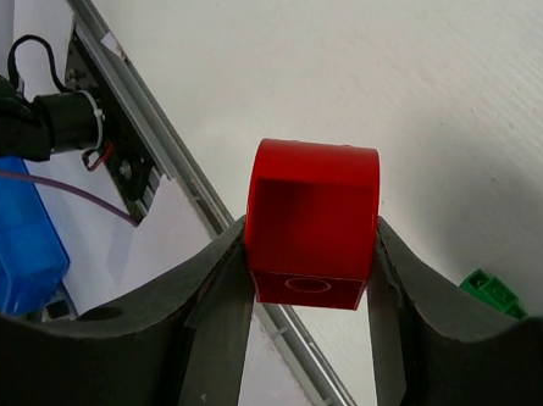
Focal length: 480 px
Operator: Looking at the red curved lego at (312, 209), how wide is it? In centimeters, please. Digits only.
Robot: 3.3
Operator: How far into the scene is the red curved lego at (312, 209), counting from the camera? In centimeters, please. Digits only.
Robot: 12.1
